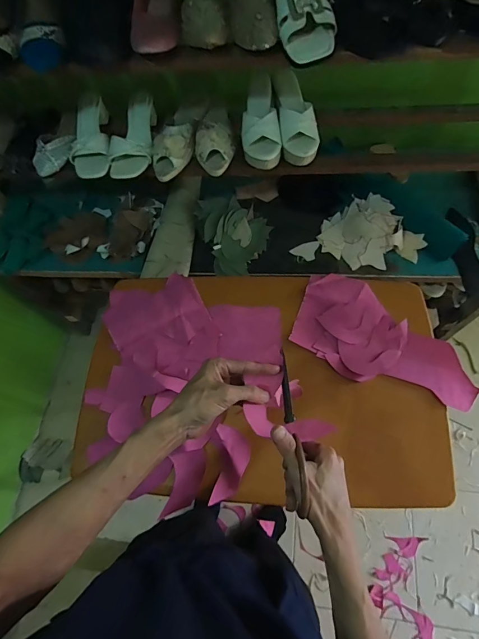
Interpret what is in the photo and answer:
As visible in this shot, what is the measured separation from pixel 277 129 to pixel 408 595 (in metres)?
1.43

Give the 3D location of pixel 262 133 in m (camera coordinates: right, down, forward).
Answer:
(0.048, -0.393, 0.759)

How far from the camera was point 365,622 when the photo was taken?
0.35 meters

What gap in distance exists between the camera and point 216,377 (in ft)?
1.50

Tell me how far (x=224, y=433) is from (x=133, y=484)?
12.51 inches

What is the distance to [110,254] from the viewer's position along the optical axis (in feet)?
3.37

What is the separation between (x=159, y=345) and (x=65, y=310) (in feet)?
2.70

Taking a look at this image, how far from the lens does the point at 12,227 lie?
1.08 meters

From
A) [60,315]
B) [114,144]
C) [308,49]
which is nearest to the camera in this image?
[308,49]

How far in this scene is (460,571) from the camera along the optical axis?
117.2cm

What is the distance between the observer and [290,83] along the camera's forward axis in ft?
2.60

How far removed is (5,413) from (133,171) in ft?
3.11

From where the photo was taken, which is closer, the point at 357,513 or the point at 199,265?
the point at 199,265

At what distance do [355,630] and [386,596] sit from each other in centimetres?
106.3

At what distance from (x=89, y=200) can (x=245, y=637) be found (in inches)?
43.38

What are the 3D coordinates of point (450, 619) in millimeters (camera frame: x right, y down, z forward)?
(660, 940, 1125)

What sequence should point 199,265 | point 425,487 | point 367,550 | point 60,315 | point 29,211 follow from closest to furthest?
point 425,487
point 199,265
point 29,211
point 367,550
point 60,315

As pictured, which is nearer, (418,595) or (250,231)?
(250,231)

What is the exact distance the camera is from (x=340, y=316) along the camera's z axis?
793 millimetres

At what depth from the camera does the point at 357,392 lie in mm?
735

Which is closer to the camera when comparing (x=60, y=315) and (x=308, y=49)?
(x=308, y=49)

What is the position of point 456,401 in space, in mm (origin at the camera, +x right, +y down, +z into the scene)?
(434, 163, 718)

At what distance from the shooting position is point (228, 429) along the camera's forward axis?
0.71 meters
